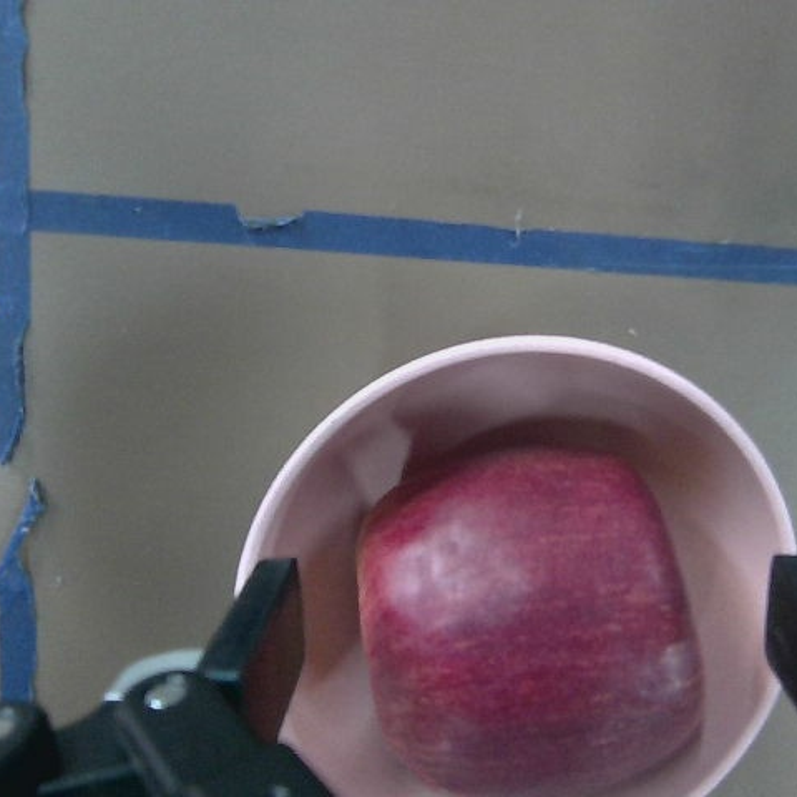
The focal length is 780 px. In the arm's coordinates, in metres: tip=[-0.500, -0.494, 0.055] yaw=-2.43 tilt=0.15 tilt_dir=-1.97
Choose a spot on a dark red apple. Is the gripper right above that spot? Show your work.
Dark red apple: pixel (528, 615)
Spot straight below the gripper: (531, 583)
Offset right in the picture ≈ -0.002 m
Offset up in the picture ≈ -0.004 m
Picture right, in the arm's axes = (cos(yaw), sin(yaw)) = (cos(-2.43), sin(-2.43)) = (-0.757, -0.653)
Picture up, in the arm's axes = (-sin(yaw), cos(yaw)) = (0.653, -0.757)
Move = offset right × picture right + offset up × picture up = -0.002 × (-0.757, -0.653) + (-0.004) × (0.653, -0.757) = (-0.001, 0.004) m
Target = tip + move = (-0.500, -0.494) + (-0.001, 0.004) = (-0.501, -0.490) m
Distance to move = √((-0.001)² + 0.004²) = 0.004 m
Lined up (within 0.02 m)? 0.004 < 0.02, so yes
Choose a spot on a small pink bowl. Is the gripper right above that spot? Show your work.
Small pink bowl: pixel (331, 447)
Spot straight below the gripper: (531, 583)
Offset right in the picture ≈ -0.040 m
Offset up in the picture ≈ 0.025 m
Picture right, in the arm's axes = (cos(yaw), sin(yaw)) = (cos(-2.43), sin(-2.43)) = (-0.757, -0.653)
Picture up, in the arm's axes = (-sin(yaw), cos(yaw)) = (0.653, -0.757)
Move = offset right × picture right + offset up × picture up = -0.040 × (-0.757, -0.653) + 0.025 × (0.653, -0.757) = (0.047, 0.007) m
Target = tip + move = (-0.500, -0.494) + (0.047, 0.007) = (-0.453, -0.487) m
Distance to move = √(0.047² + 0.007²) = 0.048 m
Lined up (within 0.02 m)? 0.048 ≥ 0.02, so no
